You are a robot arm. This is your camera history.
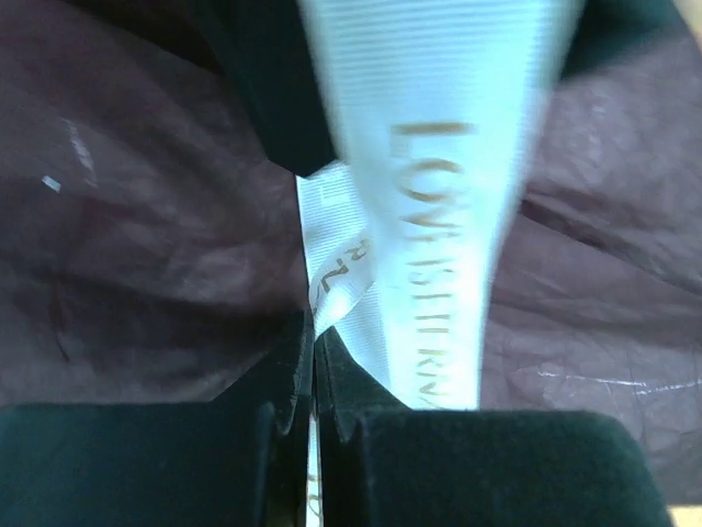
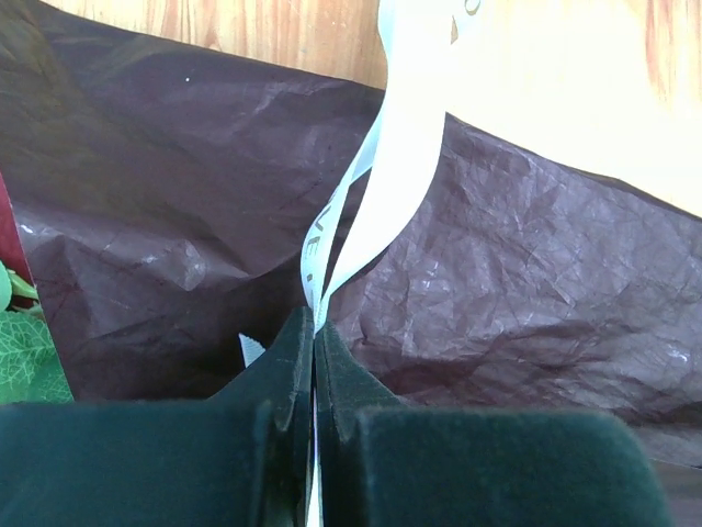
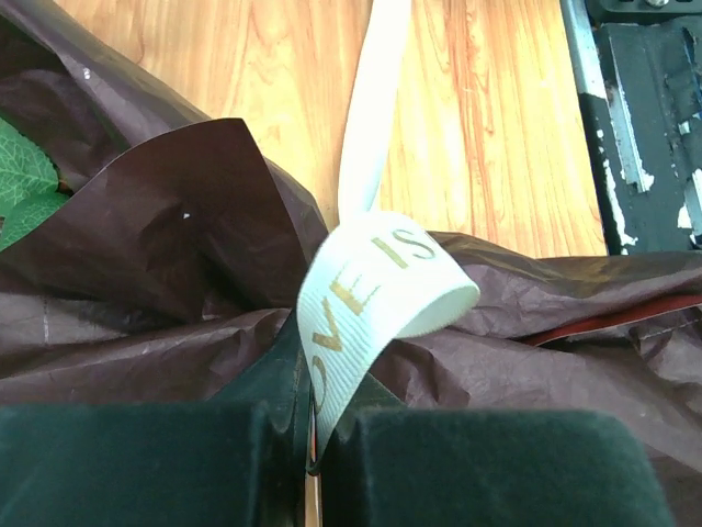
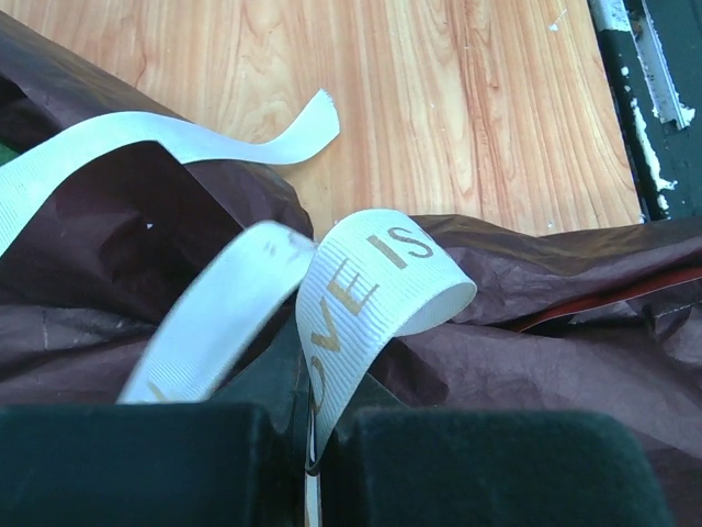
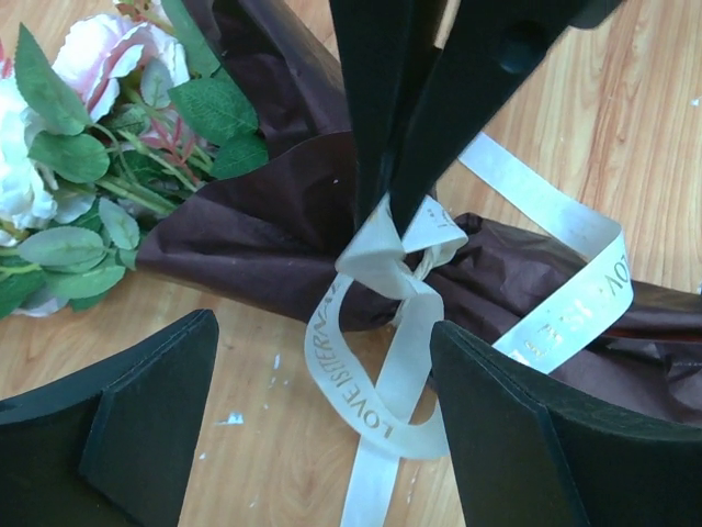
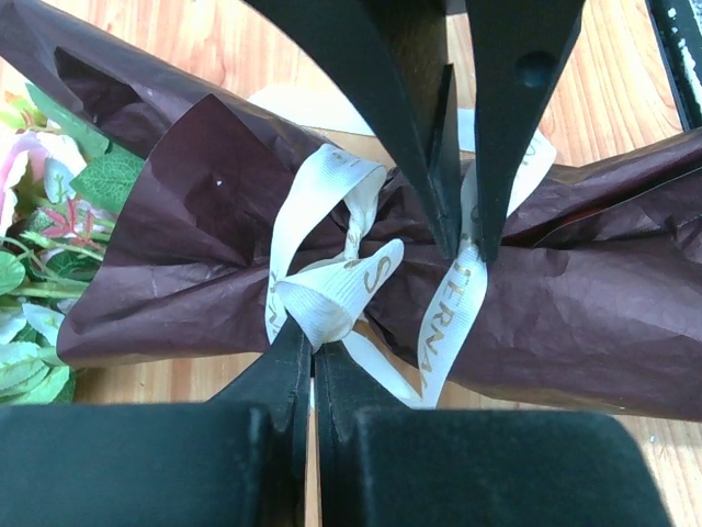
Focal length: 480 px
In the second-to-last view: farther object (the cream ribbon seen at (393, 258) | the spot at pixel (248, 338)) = the spot at pixel (248, 338)
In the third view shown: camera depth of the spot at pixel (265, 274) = 158 mm
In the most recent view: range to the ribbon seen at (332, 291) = 96 mm
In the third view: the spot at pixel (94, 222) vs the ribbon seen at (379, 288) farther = the spot at pixel (94, 222)
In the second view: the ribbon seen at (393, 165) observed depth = 139 mm
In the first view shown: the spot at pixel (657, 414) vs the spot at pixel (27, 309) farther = the spot at pixel (657, 414)
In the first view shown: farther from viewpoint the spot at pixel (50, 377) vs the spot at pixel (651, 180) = the spot at pixel (651, 180)
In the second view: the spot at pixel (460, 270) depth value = 187 mm
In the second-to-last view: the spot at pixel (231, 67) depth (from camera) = 250 mm
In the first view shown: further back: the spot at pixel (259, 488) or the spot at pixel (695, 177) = the spot at pixel (695, 177)
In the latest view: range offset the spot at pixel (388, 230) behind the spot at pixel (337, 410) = 115 mm
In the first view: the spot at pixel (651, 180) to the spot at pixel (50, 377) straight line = 209 mm
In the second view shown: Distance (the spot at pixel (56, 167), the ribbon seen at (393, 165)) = 118 mm
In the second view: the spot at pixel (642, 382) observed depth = 191 mm
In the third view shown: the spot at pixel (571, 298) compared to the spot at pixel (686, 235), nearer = the spot at pixel (571, 298)
